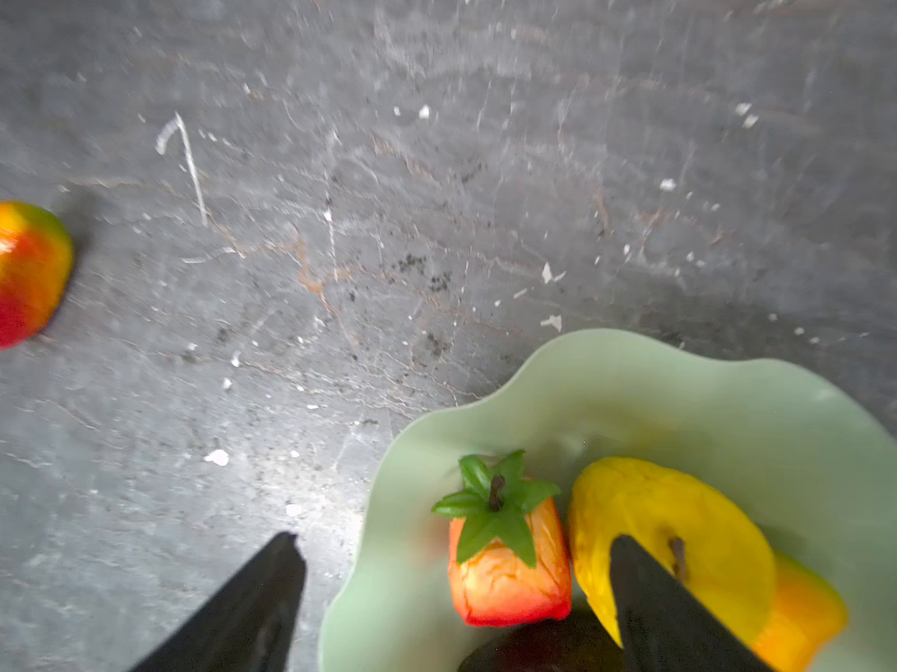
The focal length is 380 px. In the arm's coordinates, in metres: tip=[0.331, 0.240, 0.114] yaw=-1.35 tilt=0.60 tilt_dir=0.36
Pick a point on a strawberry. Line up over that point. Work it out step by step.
Strawberry: pixel (502, 569)
Going straight down, the gripper lands at: (481, 495)
Gap right in the image: about 0.008 m
Gap up in the image: about -0.022 m
Image right, in the arm's axes = (cos(yaw), sin(yaw)) = (cos(-1.35), sin(-1.35)) = (0.219, -0.976)
Image up, in the arm's axes = (-sin(yaw), cos(yaw)) = (0.976, 0.219)
Move = gap right * image right + gap up * image up = 0.008 * (0.219, -0.976) + (-0.022) * (0.976, 0.219) = (-0.020, -0.013) m
New position = tip + move = (0.331, 0.240) + (-0.020, -0.013) = (0.311, 0.227) m
Length of the move = sqrt((-0.020)^2 + (-0.013)^2) = 0.024 m
Lined up before the move (within 0.02 m)? 0.024 >= 0.02, so no
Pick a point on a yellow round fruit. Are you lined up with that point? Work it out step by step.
Yellow round fruit: pixel (667, 511)
Going straight down, the gripper lands at: (481, 495)
Gap right in the image: about 0.065 m
Gap up in the image: about 0.000 m
Image right, in the arm's axes = (cos(yaw), sin(yaw)) = (cos(-1.35), sin(-1.35)) = (0.219, -0.976)
Image up, in the arm's axes = (-sin(yaw), cos(yaw)) = (0.976, 0.219)
Move = gap right * image right + gap up * image up = 0.065 * (0.219, -0.976) + 0.000 * (0.976, 0.219) = (0.014, -0.063) m
New position = tip + move = (0.331, 0.240) + (0.014, -0.063) = (0.345, 0.177) m
Length of the move = sqrt(0.014^2 + (-0.063)^2) = 0.065 m
Lined up (within 0.02 m)? 0.065 >= 0.02, so no
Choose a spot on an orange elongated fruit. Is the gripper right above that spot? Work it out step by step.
Orange elongated fruit: pixel (802, 617)
Going straight down, the gripper lands at: (481, 495)
Gap right in the image: about 0.109 m
Gap up in the image: about -0.033 m
Image right, in the arm's axes = (cos(yaw), sin(yaw)) = (cos(-1.35), sin(-1.35)) = (0.219, -0.976)
Image up, in the arm's axes = (-sin(yaw), cos(yaw)) = (0.976, 0.219)
Move = gap right * image right + gap up * image up = 0.109 * (0.219, -0.976) + (-0.033) * (0.976, 0.219) = (-0.008, -0.114) m
New position = tip + move = (0.331, 0.240) + (-0.008, -0.114) = (0.323, 0.126) m
Length of the move = sqrt((-0.008)^2 + (-0.114)^2) = 0.114 m
Lined up (within 0.02 m)? 0.114 >= 0.02, so no
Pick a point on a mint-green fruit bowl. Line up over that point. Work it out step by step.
Mint-green fruit bowl: pixel (813, 418)
Going straight down, the gripper lands at: (481, 495)
Gap right in the image: about 0.114 m
Gap up in the image: about 0.030 m
Image right, in the arm's axes = (cos(yaw), sin(yaw)) = (cos(-1.35), sin(-1.35)) = (0.219, -0.976)
Image up, in the arm's axes = (-sin(yaw), cos(yaw)) = (0.976, 0.219)
Move = gap right * image right + gap up * image up = 0.114 * (0.219, -0.976) + 0.030 * (0.976, 0.219) = (0.054, -0.105) m
New position = tip + move = (0.331, 0.240) + (0.054, -0.105) = (0.385, 0.135) m
Length of the move = sqrt(0.054^2 + (-0.105)^2) = 0.118 m
Lined up before the move (within 0.02 m)? 0.118 >= 0.02, so no
